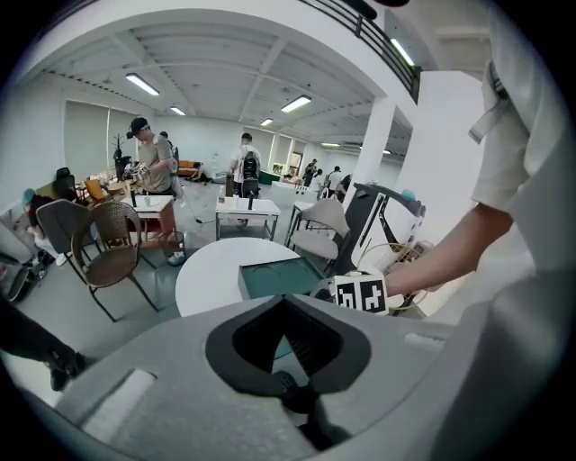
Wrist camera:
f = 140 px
Q1. Relative to the camera, is the surface at (266, 162) nearer than the surface at (325, 264)? Yes or no?
A1. No.

Q2. Check whether the distance from the camera to the surface at (214, 268) exceeds 0.91 meters. Yes or no?
A2. No.

Q3. Between the surface at (383, 205) and the surface at (272, 233), which is at greater depth? Use a full sentence.
A3. Ranking the surface at (383, 205) and the surface at (272, 233) by depth, the farther comes out as the surface at (272, 233).

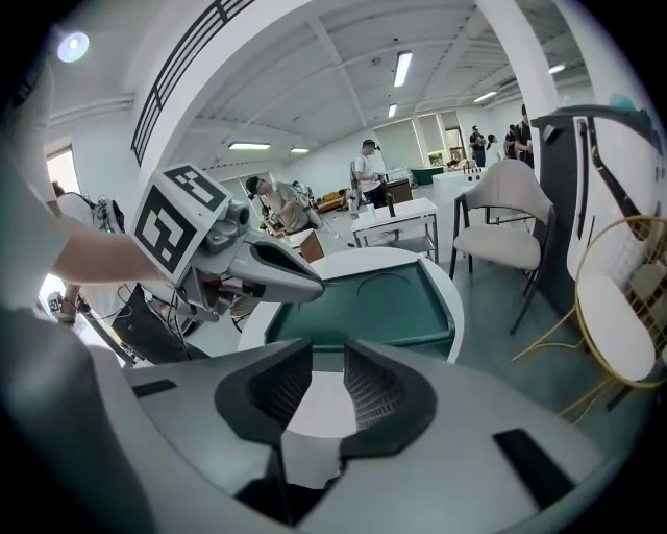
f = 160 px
Q4. Relative to the camera, is the surface at (383, 211) nearer than the surface at (437, 247)? Yes or no?
A4. No.

Q5. Check whether the distance from the camera to the surface at (270, 128) exceeds 1.1 meters. Yes or no?
A5. Yes.

Q6. Between the surface at (203, 332) and the surface at (201, 271), which is at greater depth? Use a full sentence.
A6. Ranking the surface at (203, 332) and the surface at (201, 271) by depth, the farther comes out as the surface at (203, 332).

